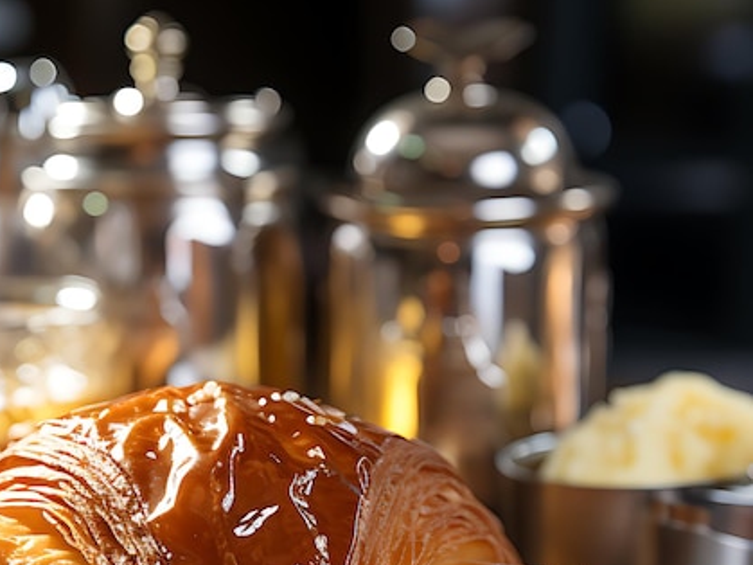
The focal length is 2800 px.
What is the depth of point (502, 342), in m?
0.80
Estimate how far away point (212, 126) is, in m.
0.84
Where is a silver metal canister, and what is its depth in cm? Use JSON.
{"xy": [466, 261], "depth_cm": 79.2}
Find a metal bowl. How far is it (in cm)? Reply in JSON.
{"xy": [574, 522], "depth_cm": 69.6}
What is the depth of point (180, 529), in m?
0.57
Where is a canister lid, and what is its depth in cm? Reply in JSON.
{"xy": [466, 144], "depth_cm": 80.2}
